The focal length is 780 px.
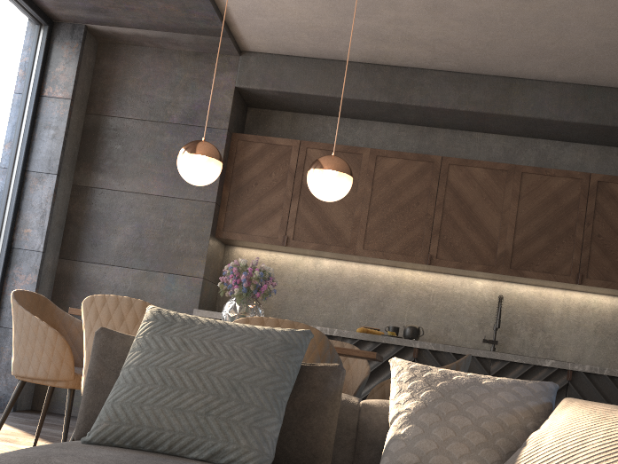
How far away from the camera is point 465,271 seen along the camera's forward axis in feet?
19.9

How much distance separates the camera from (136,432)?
2.05m

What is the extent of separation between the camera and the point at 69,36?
624 centimetres

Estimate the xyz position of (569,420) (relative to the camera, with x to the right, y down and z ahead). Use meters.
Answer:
(0.68, 0.49, 2.01)

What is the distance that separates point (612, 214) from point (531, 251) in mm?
664

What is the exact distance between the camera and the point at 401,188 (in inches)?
242

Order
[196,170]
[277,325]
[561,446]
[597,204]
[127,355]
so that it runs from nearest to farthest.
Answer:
1. [561,446]
2. [127,355]
3. [277,325]
4. [196,170]
5. [597,204]

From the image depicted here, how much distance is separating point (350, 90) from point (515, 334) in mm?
2331

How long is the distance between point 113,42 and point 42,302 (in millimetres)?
2963

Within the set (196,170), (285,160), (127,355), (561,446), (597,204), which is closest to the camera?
(561,446)

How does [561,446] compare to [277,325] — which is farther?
[277,325]

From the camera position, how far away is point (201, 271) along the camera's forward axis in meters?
6.10

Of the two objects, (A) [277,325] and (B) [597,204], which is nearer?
(A) [277,325]

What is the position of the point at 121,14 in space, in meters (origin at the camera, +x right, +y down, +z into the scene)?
(-1.39, -1.60, 5.95)

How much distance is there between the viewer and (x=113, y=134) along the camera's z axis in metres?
6.40

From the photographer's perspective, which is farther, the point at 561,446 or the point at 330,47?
the point at 330,47

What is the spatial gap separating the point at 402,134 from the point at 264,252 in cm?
152

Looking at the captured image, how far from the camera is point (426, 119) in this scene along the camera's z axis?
6389 millimetres

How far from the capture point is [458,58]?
19.3ft

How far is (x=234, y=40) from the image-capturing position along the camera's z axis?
20.2ft

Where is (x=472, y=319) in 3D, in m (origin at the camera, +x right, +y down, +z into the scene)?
(1.31, 0.70, 6.23)

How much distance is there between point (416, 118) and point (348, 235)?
1.13m

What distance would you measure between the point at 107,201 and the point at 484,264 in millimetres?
3006
